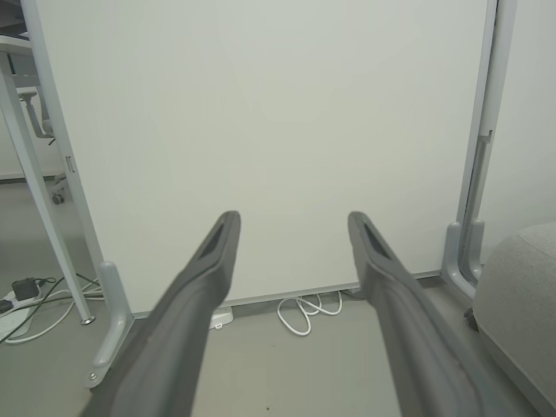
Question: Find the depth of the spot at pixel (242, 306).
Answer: 91.1 cm

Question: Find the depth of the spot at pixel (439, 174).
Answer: 73.4 cm

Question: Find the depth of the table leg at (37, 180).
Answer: 78.5 cm

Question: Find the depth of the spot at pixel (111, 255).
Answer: 74.5 cm

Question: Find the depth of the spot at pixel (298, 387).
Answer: 64.1 cm

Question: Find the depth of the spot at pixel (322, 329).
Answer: 78.7 cm

